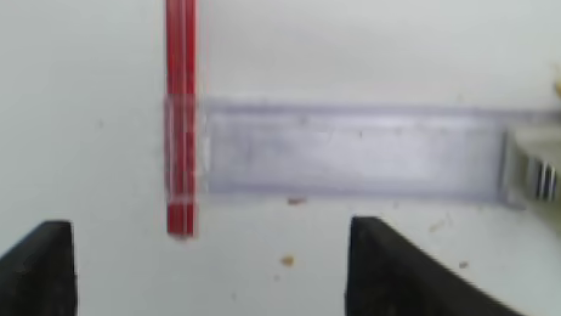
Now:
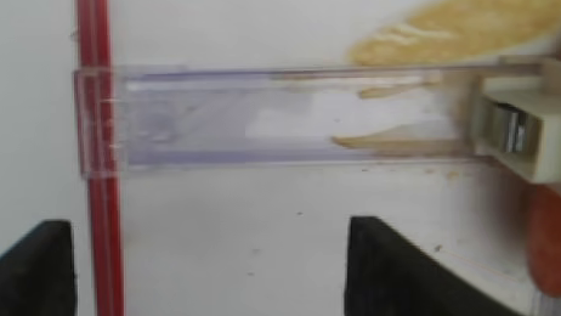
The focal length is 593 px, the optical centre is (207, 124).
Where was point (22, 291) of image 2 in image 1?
on the gripper
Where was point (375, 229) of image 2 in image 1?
on the gripper
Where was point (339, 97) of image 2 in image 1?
out of view
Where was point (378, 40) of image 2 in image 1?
out of view
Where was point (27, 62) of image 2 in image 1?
out of view
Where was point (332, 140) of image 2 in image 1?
out of view
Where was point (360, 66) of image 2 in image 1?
out of view
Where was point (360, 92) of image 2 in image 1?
out of view
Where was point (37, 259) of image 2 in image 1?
on the gripper
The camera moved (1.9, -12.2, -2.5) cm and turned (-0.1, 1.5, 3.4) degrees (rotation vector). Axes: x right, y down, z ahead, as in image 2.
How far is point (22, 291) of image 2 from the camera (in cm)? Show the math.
In image 1: it moves with the camera, so can't triangulate
Estimated depth ≈ 9.1 cm
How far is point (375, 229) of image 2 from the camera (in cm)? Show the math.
In image 1: it moves with the camera, so can't triangulate
Estimated depth ≈ 11.0 cm
